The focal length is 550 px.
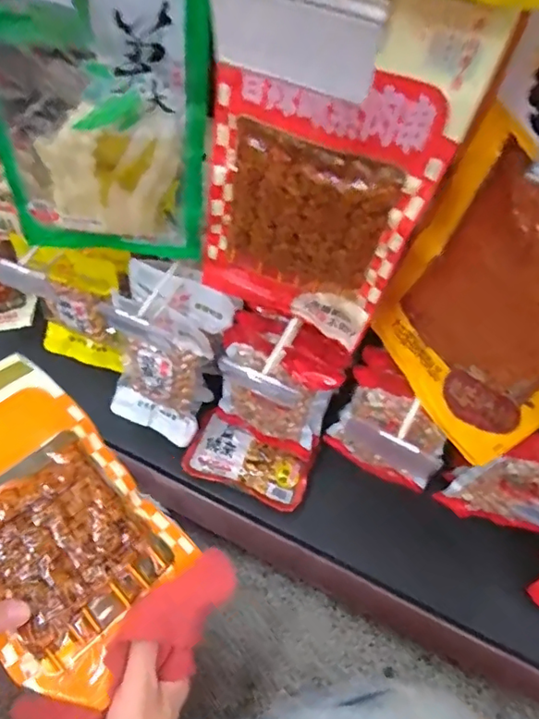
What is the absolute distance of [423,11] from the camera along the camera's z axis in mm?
344

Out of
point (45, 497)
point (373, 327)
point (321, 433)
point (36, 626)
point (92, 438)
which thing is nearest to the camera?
point (36, 626)

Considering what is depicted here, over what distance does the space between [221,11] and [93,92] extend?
0.189 metres

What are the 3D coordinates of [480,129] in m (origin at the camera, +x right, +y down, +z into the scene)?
(0.132, -0.141, 0.422)

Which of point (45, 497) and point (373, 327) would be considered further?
point (373, 327)

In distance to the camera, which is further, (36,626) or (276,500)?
(276,500)

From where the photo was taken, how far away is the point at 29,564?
341 millimetres

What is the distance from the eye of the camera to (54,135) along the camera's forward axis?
0.462 m

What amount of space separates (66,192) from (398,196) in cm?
28.9

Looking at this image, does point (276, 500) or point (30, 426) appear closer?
point (30, 426)

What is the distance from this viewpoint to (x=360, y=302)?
0.494 meters

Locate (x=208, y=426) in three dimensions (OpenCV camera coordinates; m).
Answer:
(-0.088, 0.098, 0.762)

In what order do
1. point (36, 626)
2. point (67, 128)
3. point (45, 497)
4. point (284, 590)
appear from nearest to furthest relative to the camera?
point (36, 626)
point (45, 497)
point (67, 128)
point (284, 590)

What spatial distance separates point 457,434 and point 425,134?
0.244m

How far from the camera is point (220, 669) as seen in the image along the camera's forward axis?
0.746 metres

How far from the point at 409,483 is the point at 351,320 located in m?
0.278

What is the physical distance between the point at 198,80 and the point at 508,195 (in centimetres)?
22.6

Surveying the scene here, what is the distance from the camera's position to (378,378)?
60.7cm

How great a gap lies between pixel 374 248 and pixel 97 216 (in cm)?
25.6

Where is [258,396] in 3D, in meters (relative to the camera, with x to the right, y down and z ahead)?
(-0.016, 0.049, 0.649)

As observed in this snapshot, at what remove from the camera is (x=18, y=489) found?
365 millimetres

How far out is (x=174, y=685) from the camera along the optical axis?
13.69 inches

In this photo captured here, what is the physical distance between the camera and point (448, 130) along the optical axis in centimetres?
37.9
